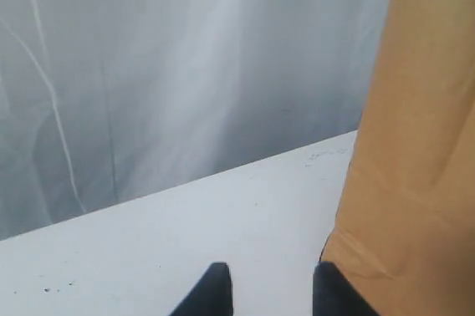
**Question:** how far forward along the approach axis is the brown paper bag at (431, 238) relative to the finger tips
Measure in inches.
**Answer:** 5.1

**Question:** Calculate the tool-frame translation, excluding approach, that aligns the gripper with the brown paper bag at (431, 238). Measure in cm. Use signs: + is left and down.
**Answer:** -10.2, 5.3

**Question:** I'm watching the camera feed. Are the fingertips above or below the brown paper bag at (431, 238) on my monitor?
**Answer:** below

